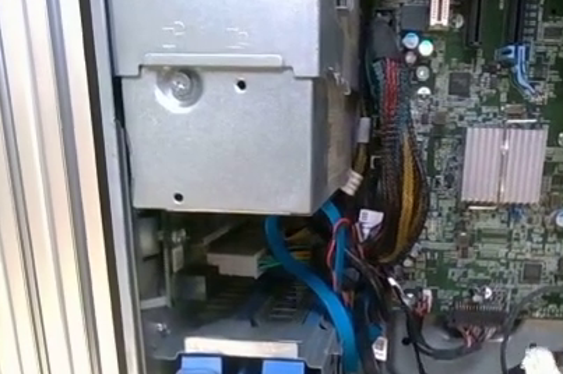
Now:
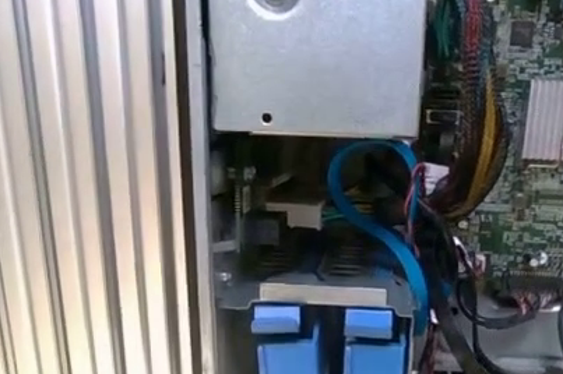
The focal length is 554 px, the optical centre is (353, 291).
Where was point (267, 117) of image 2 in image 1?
[179, 197]
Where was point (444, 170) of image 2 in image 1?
[380, 217]
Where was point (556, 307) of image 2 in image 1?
[501, 339]
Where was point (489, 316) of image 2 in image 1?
[439, 346]
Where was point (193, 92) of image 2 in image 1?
[111, 177]
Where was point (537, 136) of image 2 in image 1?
[475, 179]
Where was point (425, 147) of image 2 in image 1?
[365, 193]
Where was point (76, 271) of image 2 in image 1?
[55, 301]
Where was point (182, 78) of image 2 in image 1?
[101, 165]
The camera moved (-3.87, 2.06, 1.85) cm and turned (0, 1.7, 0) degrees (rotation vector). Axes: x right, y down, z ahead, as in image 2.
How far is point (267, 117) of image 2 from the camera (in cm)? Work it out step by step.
Match in image 1: (179, 197)
Lens distortion: small
With the camera's turn undone = (179, 197) rotated by (0, -1.7, 0) degrees = (161, 196)
Parallax in x = 161 - 267 = -106 px
Pixels from centre = 161 - 353 = -192 px
Depth = (focal length * move right - pixels from centre * move ahead) / parallax = (554 * (-3.87) - (-192) * 1.85) / (-106) = (-2143.98 - (-355.2)) / (-106) = -1788.78 / (-106) = 16.9 cm
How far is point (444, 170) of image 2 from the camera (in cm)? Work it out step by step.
Match in image 1: (380, 217)
Lens distortion: small
With the camera's turn undone = (380, 217) rotated by (0, -1.7, 0) degrees = (364, 217)
Parallax in x = 364 - 444 = -80 px
Pixels from centre = 364 - 353 = 11 px
Depth = (focal length * move right - pixels from centre * move ahead) / parallax = (554 * (-3.87) - 11 * 1.85) / (-80) = (-2143.98 - 20.35) / (-80) = -2164.33 / (-80) = 27.1 cm
